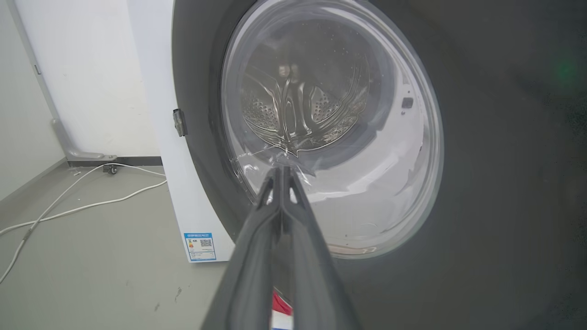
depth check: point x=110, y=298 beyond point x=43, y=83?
No
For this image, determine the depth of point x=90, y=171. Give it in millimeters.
1026 millimetres
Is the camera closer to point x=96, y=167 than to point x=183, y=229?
No
